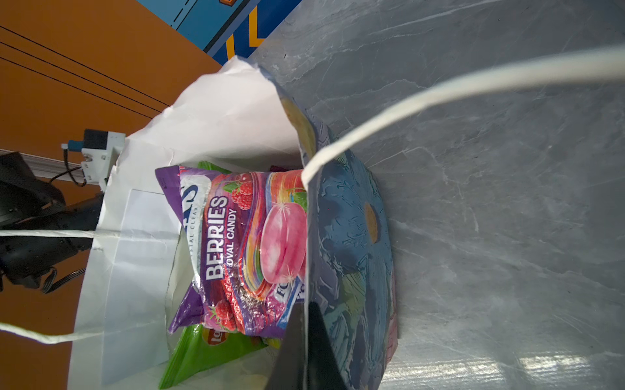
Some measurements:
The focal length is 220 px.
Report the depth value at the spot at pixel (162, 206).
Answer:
205mm
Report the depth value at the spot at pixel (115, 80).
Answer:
544mm
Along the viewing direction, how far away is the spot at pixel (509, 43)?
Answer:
268mm
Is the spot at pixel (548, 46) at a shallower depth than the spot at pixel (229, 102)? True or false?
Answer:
false
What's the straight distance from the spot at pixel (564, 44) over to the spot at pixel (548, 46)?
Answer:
13mm
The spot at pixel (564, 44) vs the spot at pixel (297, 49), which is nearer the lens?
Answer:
the spot at pixel (564, 44)
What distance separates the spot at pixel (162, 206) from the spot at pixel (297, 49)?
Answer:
413mm
